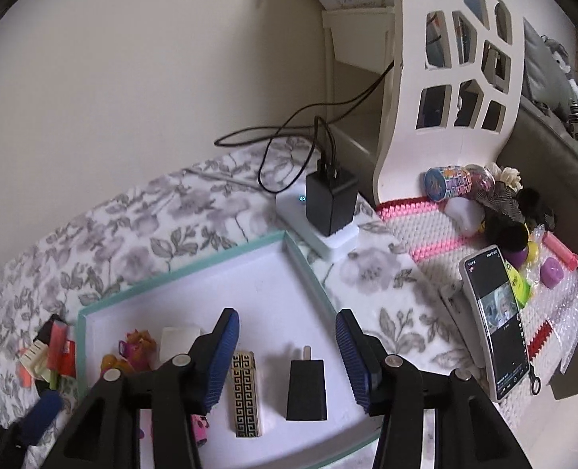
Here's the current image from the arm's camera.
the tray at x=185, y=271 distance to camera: 25.8 cm.
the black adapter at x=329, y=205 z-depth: 23.2 cm.
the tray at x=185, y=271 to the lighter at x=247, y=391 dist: 14.8 cm.
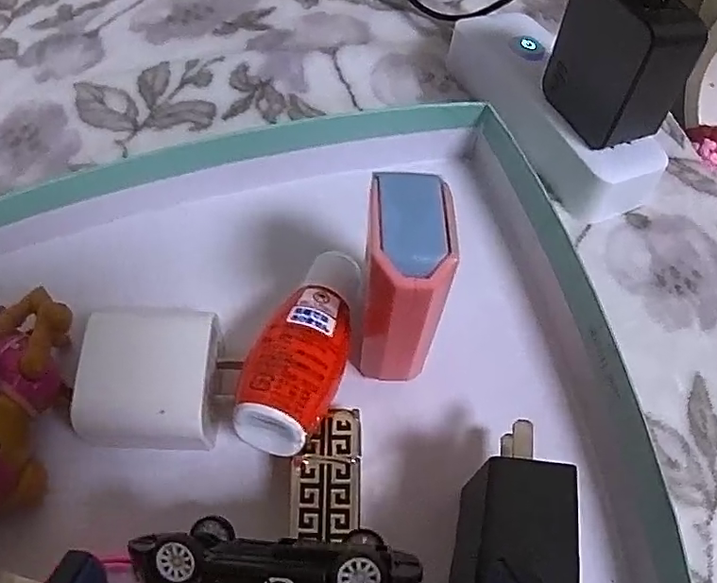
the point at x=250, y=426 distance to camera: 15.3 cm.
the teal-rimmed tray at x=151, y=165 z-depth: 21.2 cm.
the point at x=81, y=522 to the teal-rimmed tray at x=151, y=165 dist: 13.4 cm.
